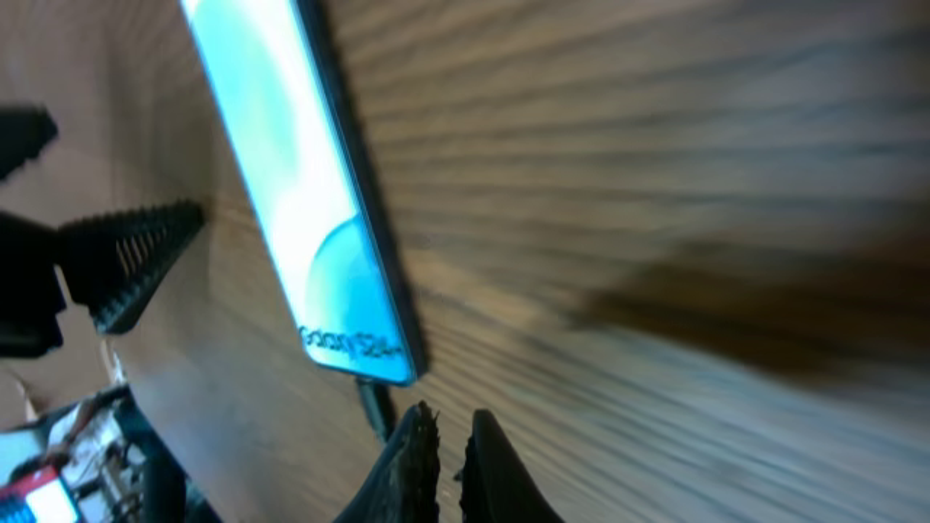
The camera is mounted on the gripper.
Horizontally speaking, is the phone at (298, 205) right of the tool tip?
Nope.
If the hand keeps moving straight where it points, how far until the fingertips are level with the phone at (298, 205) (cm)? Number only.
8.1
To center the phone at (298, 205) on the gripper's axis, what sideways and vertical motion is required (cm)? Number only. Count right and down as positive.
-5.6, -2.1
